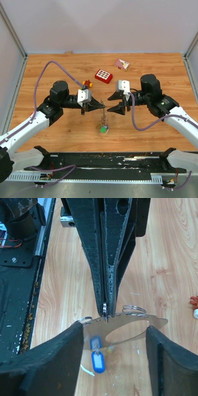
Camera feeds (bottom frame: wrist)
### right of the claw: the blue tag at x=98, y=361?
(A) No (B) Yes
A

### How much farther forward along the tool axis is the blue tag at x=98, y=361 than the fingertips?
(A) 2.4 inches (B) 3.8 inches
A

